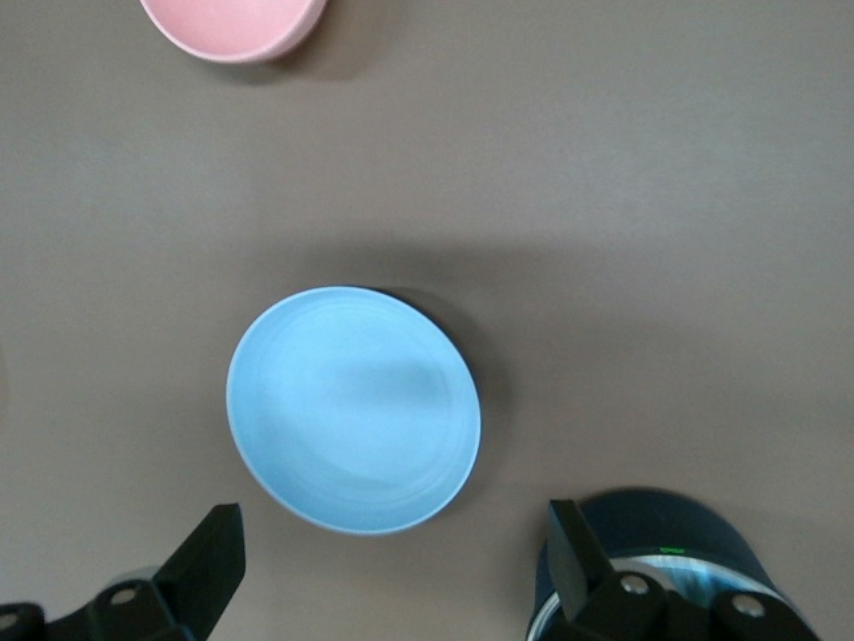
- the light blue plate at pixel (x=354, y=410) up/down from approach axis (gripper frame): Down by 4.0 cm.
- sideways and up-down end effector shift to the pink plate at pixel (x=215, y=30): Left by 13.8 cm, up by 24.0 cm.
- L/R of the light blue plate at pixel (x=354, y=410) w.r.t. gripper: Left.
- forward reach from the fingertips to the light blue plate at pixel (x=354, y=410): 25.0 cm.
